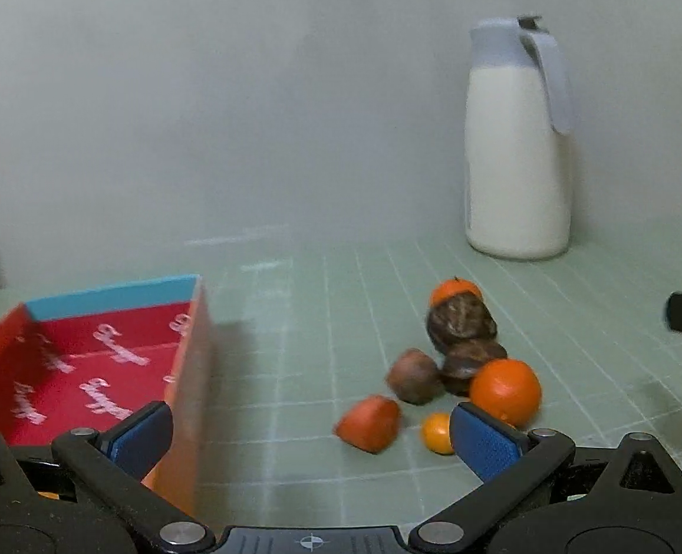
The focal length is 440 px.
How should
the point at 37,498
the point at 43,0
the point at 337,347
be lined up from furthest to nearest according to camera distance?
1. the point at 43,0
2. the point at 337,347
3. the point at 37,498

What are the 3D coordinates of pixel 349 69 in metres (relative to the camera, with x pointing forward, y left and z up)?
(0.497, -0.013, 0.253)

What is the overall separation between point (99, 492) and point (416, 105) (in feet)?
1.750

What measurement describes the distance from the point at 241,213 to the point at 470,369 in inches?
15.54

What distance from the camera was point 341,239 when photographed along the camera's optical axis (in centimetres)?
56.8

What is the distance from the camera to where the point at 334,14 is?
1.550 feet

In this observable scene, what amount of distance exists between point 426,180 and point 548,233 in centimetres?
17.5

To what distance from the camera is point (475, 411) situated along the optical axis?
12.4 centimetres

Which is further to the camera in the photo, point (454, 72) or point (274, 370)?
point (454, 72)

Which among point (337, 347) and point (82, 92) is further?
point (82, 92)

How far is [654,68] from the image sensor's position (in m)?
0.485

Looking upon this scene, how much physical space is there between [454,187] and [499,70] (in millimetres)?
182

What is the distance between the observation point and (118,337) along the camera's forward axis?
0.320 m

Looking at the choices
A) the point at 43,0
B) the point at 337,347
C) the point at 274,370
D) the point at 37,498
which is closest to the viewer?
the point at 37,498

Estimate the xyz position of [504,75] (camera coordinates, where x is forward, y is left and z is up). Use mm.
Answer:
(392, -167, 205)

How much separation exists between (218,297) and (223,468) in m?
0.238

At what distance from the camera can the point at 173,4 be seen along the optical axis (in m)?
0.456

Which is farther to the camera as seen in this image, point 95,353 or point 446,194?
point 446,194

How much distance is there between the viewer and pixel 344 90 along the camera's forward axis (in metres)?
0.506

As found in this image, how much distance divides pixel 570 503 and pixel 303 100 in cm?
52.1

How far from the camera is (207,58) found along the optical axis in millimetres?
485

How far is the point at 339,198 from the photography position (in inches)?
21.68

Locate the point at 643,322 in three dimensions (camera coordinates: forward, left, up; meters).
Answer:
(0.305, -0.256, -0.034)
